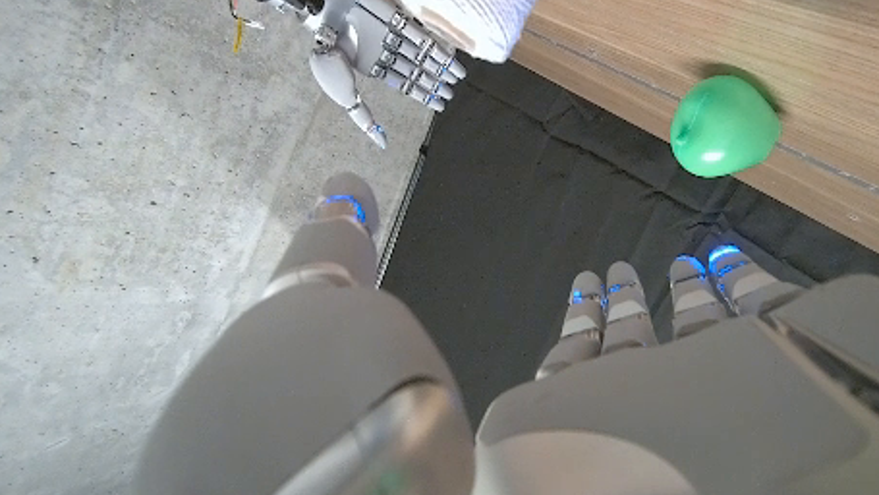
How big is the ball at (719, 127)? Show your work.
Physical size ≈ 7.2 cm
Opposite edges: (686, 94), (755, 163)
Apparent size = sqrt((755 - 686)^2 + (163 - 94)^2) = 98 px
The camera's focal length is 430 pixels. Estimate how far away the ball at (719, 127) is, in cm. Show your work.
Distance = focal length * physical size / apparent size = 430 * 7.2 / 98 = 31.6 cm
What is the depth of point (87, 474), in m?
1.057
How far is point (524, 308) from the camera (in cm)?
101.7
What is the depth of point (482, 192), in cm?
110.4
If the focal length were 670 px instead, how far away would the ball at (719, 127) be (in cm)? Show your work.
Distance = focal length * physical size / apparent size = 670 * 7.2 / 98 = 49.2 cm
